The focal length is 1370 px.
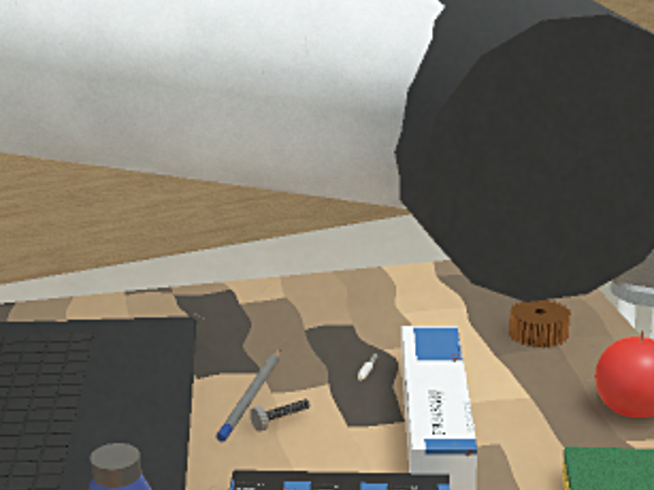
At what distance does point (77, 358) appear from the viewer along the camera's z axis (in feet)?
3.686

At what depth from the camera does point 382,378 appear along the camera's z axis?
1115mm

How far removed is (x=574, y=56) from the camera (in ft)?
1.252

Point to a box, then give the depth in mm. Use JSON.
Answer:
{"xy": [437, 405], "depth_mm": 997}

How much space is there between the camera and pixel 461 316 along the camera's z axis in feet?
3.999

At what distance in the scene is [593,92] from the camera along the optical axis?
1.271ft

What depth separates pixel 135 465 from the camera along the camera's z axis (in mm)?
819

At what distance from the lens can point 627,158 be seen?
398mm

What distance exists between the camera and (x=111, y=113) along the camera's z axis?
404mm
